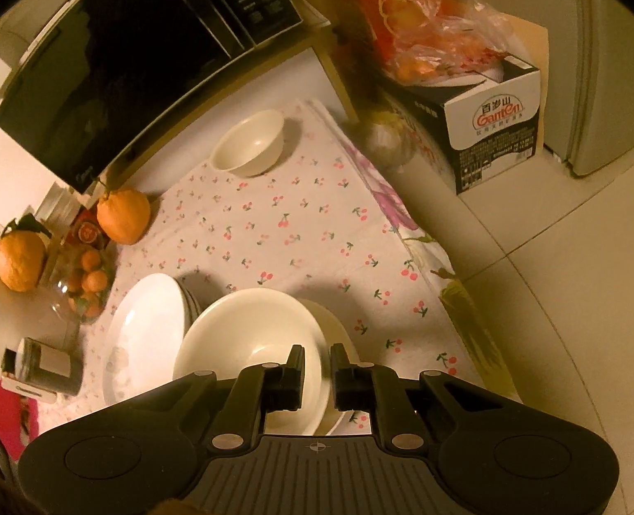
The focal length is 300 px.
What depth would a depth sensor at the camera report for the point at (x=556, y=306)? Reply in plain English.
It's 42.0 cm away.

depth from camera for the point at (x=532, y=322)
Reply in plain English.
Close to 43.0 cm.

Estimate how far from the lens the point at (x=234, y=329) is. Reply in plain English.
That's 18.5 cm.

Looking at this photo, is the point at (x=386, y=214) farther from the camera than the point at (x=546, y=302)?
No

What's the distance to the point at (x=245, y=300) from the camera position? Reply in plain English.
About 17.6 cm from the camera.

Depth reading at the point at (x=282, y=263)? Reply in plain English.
Close to 29.8 cm.

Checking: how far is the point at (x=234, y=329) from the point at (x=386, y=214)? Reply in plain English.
About 16.5 cm apart.

